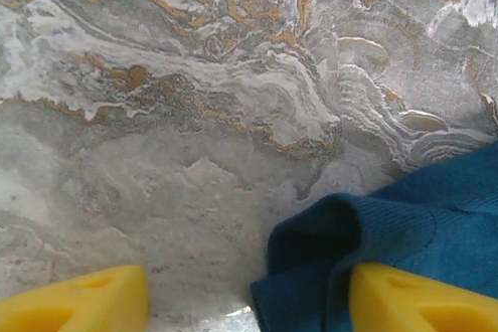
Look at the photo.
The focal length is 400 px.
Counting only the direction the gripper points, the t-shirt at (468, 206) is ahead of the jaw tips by 0.6 inches.
